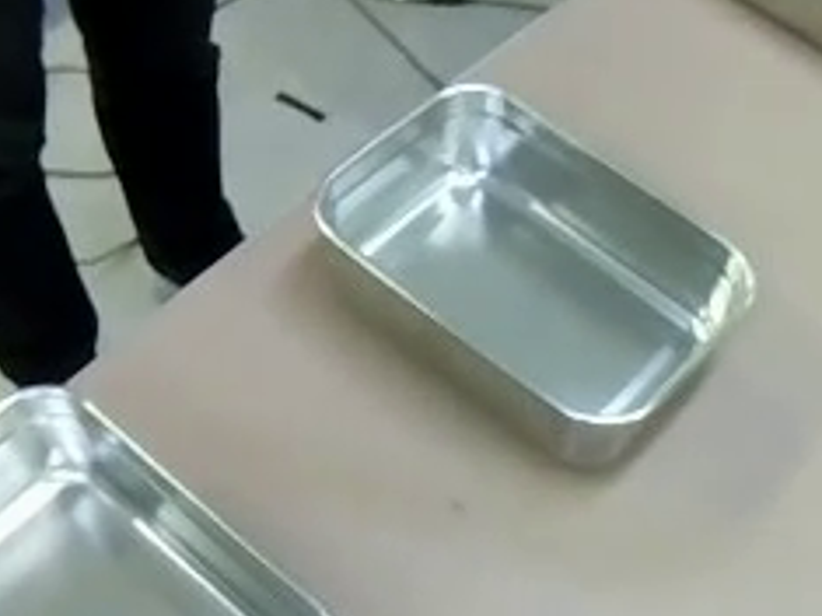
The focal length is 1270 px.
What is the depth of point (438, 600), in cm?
52.8
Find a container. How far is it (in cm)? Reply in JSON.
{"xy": [526, 267], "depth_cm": 62.0}
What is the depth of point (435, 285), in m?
0.61
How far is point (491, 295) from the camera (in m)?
0.61
